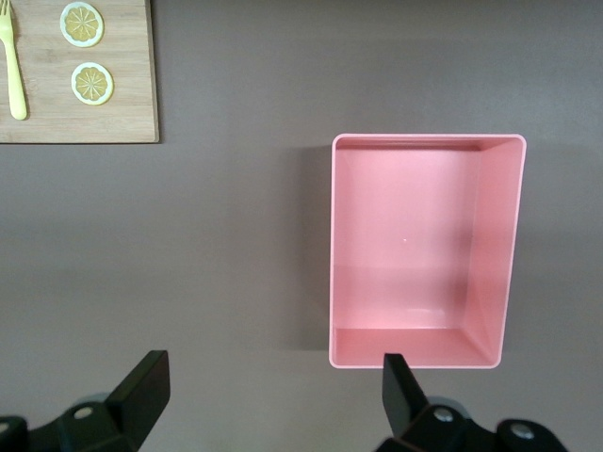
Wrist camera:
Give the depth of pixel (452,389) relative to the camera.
around 0.623 metres
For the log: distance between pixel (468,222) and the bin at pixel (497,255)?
around 0.080 metres
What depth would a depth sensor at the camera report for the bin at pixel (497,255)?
around 0.502 metres
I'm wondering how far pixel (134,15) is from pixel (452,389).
around 0.766 metres
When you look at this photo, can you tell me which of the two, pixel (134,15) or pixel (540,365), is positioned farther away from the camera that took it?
pixel (540,365)
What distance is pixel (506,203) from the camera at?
around 0.478 metres
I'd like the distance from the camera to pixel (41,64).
around 0.518 metres
